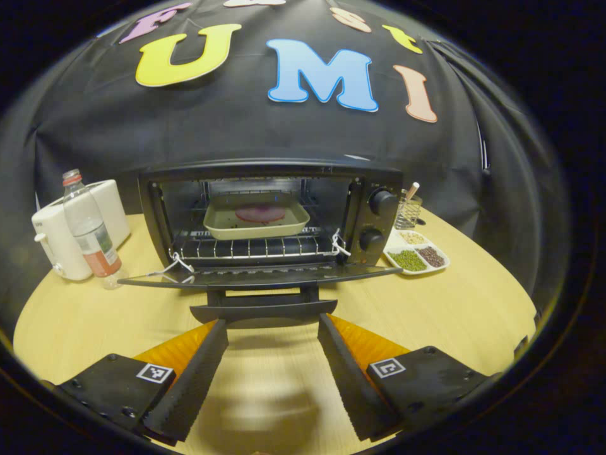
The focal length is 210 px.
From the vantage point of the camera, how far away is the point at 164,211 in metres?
0.22

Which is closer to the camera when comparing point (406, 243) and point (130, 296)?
point (130, 296)

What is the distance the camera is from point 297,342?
0.21 metres

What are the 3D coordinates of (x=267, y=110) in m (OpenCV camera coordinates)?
(-0.079, -0.365, 0.464)

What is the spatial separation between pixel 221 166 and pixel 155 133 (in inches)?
17.04

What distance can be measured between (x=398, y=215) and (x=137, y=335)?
0.61 m

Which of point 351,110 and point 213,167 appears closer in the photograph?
point 213,167

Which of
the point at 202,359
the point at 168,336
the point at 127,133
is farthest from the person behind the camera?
the point at 127,133

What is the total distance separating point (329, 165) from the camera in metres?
0.23

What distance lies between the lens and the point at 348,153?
1.869 feet

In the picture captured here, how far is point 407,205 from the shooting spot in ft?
1.64

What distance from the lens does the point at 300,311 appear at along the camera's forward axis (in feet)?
0.45

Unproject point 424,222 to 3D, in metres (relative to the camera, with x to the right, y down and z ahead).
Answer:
(0.402, -0.022, 0.576)

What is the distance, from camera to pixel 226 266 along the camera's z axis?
0.29 m

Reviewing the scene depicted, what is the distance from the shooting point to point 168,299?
24.2 cm

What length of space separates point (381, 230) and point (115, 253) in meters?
0.45

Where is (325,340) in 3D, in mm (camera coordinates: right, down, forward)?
(19, 88, 119)

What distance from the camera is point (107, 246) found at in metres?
0.21

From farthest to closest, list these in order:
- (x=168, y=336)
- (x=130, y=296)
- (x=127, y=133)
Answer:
(x=127, y=133), (x=130, y=296), (x=168, y=336)

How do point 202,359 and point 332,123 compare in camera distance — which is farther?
point 332,123

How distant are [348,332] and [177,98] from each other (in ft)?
2.15

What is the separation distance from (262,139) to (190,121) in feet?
0.70

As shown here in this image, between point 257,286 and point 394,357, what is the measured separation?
0.10 m
